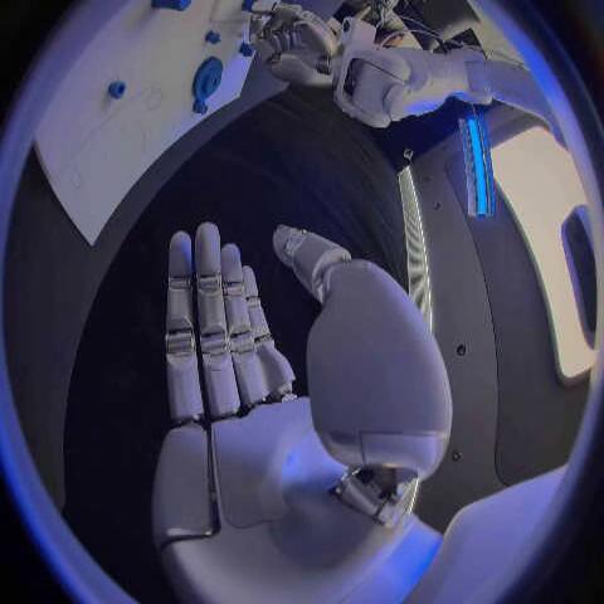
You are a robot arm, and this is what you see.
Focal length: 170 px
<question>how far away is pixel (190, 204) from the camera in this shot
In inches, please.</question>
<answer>Close to 11 inches.</answer>
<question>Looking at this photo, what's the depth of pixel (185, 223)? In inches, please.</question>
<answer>About 10 inches from the camera.</answer>
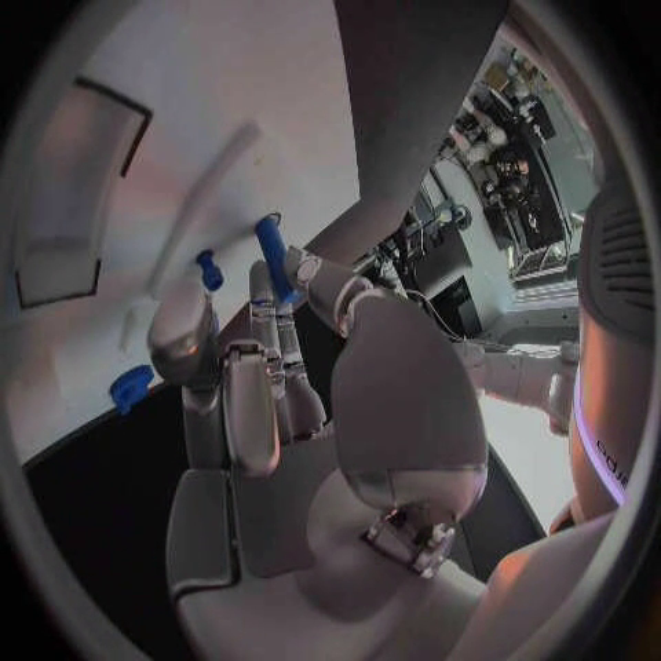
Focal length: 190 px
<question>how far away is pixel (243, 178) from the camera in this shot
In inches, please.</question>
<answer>Close to 3 inches.</answer>
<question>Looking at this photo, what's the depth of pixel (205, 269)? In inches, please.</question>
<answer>About 4 inches from the camera.</answer>
